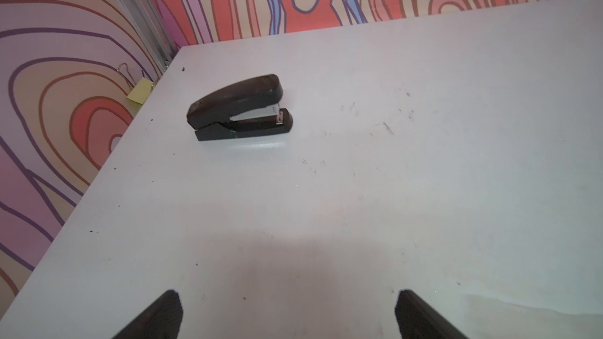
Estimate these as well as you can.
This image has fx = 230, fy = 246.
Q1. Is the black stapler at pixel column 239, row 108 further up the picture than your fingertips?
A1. Yes.

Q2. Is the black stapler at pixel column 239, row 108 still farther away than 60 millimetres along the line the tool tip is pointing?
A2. Yes

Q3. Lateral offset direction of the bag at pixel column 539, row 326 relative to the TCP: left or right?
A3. Right!

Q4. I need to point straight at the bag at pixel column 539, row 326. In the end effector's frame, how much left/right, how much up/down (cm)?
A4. Aligning the claw with the bag at pixel column 539, row 326 in the gripper's own frame takes 13.7 centimetres to the right and 3.5 centimetres down.

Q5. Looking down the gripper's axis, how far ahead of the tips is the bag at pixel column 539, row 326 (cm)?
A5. It's 1.2 centimetres.

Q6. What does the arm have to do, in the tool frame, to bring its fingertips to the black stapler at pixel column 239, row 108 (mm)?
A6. You'd move 44 millimetres to the left, 46 millimetres up and 153 millimetres forward.

